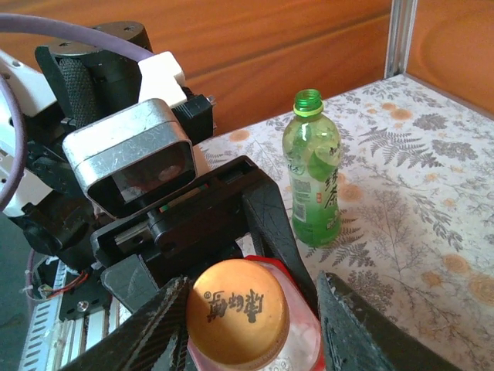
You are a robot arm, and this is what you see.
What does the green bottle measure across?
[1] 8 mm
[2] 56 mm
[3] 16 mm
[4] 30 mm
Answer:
[2] 56 mm
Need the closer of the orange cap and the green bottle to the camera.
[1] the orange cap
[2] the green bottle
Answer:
[1] the orange cap
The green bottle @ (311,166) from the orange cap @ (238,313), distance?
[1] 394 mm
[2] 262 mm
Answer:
[2] 262 mm
